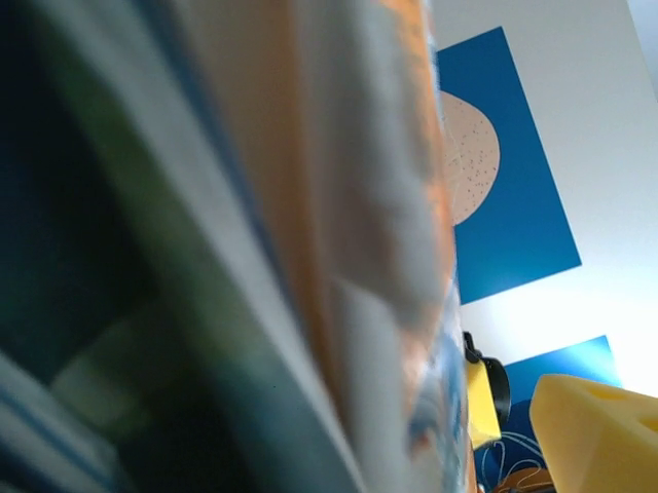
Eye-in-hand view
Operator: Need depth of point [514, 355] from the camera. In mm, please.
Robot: 667 mm
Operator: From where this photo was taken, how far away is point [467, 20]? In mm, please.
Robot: 642 mm
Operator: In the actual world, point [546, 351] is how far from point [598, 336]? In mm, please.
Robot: 86 mm
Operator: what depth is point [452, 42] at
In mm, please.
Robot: 647 mm
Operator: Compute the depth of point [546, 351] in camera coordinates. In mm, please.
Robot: 661 mm
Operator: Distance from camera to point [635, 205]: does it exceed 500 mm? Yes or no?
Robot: yes
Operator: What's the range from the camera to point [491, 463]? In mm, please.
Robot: 669 mm
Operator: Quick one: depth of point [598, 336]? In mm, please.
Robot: 651 mm
